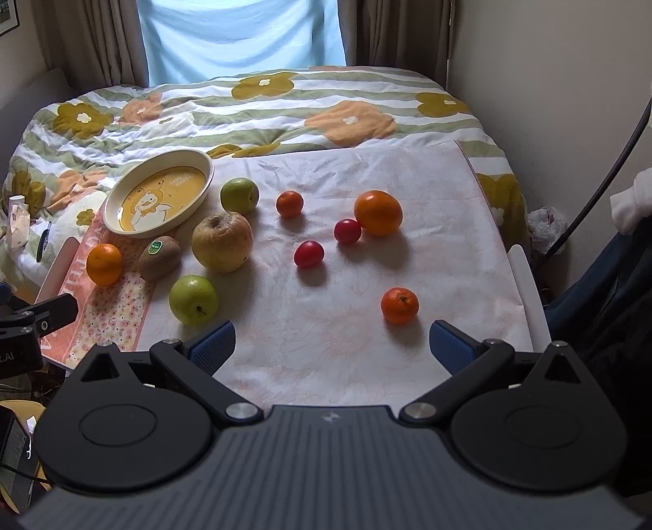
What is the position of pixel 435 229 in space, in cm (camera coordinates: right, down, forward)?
(14.2, -2.8, 39.0)

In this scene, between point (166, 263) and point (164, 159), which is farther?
point (164, 159)

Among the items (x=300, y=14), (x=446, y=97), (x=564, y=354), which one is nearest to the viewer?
(x=564, y=354)

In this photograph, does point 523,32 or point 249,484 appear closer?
point 249,484

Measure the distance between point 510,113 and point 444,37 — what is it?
61.0cm

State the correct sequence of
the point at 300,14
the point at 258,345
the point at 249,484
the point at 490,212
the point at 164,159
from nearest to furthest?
the point at 249,484, the point at 258,345, the point at 490,212, the point at 164,159, the point at 300,14

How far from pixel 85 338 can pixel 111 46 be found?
1.633 metres

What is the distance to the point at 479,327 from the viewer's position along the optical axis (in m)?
0.297

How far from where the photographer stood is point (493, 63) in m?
0.905

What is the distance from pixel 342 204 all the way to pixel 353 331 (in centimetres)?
18.7

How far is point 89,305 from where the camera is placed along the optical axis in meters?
0.317

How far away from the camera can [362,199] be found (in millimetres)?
367

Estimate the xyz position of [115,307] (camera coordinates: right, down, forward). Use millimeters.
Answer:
(-279, 74, 322)

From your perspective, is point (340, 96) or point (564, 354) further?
point (340, 96)

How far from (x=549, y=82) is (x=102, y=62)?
2.019 metres

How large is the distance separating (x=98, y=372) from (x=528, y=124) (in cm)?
116.2

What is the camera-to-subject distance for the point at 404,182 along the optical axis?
0.452m

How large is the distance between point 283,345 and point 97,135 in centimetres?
128.8

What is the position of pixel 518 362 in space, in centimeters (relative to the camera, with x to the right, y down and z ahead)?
(5.9, 3.5, 7.7)

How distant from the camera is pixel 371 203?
35.9cm

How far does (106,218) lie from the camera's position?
1.227ft

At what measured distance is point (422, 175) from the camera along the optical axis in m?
0.460

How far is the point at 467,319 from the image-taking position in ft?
1.004
